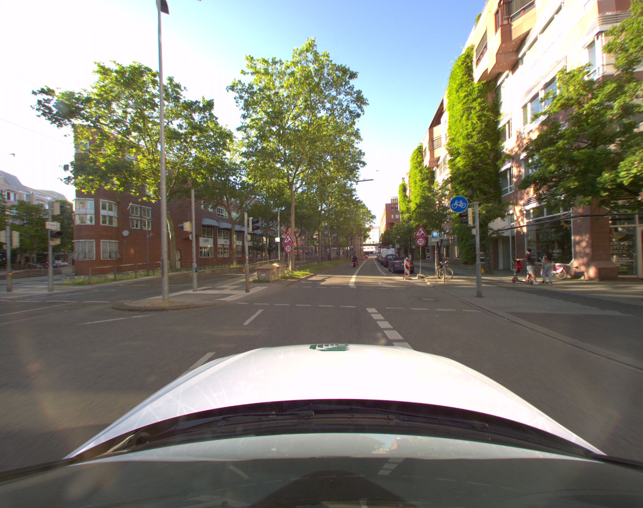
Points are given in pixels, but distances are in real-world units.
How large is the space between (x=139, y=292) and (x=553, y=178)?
18.4m

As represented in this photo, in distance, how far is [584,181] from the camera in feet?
28.1

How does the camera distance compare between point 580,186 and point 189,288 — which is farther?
point 189,288

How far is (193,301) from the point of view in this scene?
7.85 meters

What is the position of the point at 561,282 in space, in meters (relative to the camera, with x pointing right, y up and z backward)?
(11.54, -1.45, -11.81)

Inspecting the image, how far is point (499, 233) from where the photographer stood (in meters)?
16.2

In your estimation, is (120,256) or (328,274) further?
(120,256)

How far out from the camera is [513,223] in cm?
1802

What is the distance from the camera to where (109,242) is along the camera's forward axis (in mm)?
29718

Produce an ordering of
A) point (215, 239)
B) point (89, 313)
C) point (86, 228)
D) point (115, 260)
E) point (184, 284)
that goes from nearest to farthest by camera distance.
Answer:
1. point (89, 313)
2. point (184, 284)
3. point (86, 228)
4. point (115, 260)
5. point (215, 239)

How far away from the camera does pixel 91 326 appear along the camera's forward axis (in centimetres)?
537

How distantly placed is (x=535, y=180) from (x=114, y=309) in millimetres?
15317

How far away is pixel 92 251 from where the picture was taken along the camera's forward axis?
2857 cm

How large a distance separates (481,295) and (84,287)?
19.8 meters

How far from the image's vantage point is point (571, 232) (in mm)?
12867

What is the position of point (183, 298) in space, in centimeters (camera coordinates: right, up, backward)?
(-509, -163, -858)

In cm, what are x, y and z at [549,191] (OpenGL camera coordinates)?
(939, 252, -1010)

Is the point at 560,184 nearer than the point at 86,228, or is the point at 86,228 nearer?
the point at 560,184

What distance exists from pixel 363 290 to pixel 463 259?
1673 cm

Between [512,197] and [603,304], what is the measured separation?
13.7 metres

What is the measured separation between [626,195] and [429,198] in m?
20.9

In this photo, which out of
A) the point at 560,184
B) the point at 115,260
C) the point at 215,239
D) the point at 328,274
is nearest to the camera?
the point at 560,184

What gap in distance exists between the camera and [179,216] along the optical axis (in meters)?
41.1
